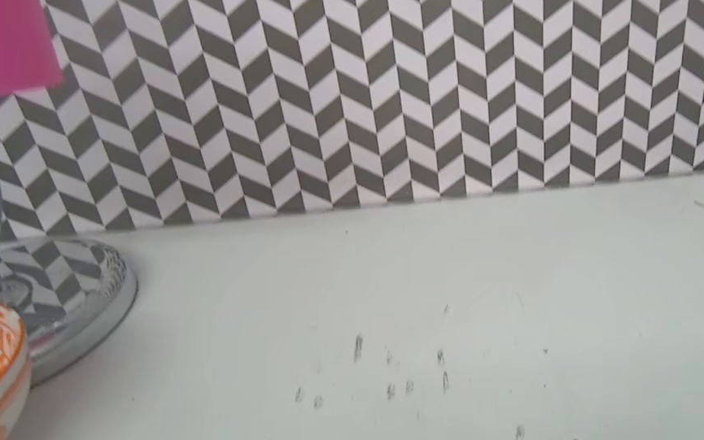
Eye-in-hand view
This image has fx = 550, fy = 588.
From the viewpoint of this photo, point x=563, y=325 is 328 millimetres away.
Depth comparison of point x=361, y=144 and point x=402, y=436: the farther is point x=361, y=144.
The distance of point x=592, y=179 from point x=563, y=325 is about 207 millimetres.
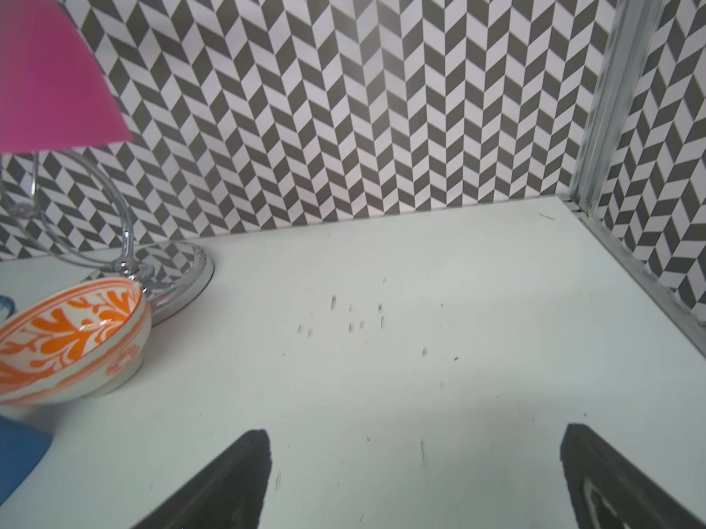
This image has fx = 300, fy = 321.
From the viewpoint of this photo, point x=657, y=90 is 283 millimetres away.
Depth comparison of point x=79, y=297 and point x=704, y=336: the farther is point x=79, y=297.
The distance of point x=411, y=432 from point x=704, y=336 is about 286 millimetres.
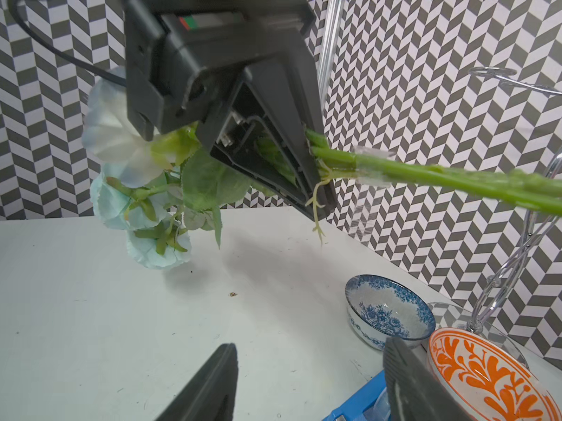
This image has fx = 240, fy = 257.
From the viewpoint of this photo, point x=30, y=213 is 481 millimetres away.
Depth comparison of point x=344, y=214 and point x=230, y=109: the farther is point x=344, y=214.
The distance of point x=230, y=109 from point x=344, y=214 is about 591 millimetres.
